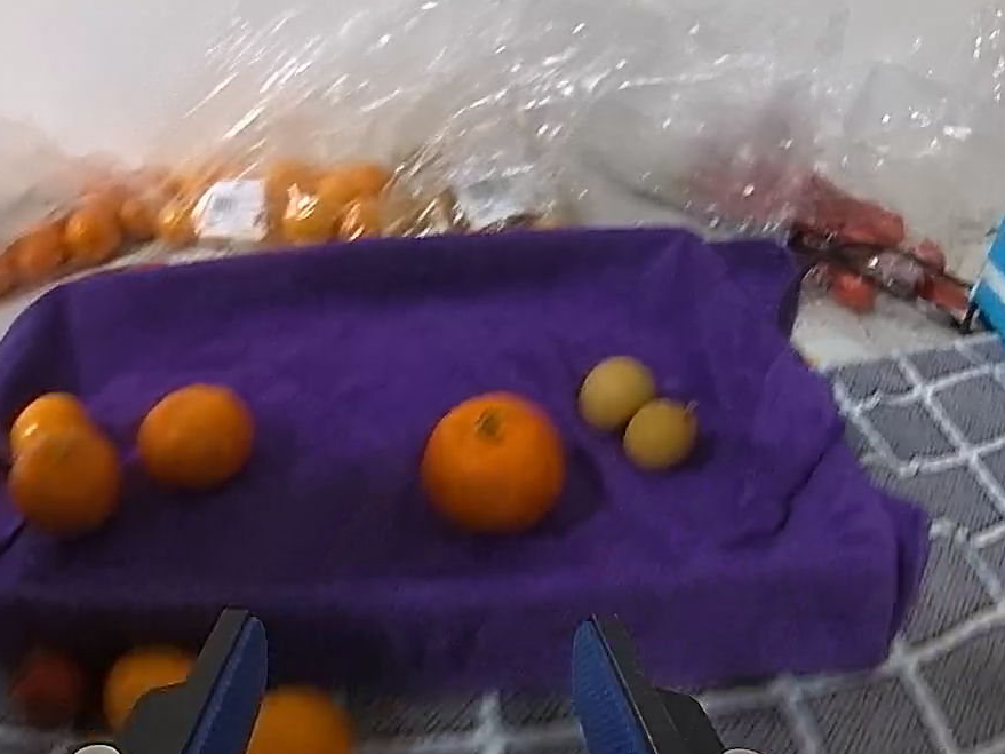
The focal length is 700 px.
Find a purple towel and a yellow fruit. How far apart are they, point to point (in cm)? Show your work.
Purple towel: at (758, 560), depth ≈ 16.3 cm
Yellow fruit: at (619, 385), depth ≈ 24.0 cm
Offset in the image plane ≈ 5.3 cm
Depth offset = 24.0 − 16.3 = 7.7 cm
Distance = √(offset in the image plane² + depth offset²) = √(5.3² + 7.7²) = 9.3 cm
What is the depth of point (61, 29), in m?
0.417
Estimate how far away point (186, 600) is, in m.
0.172
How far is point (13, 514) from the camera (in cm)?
24.4
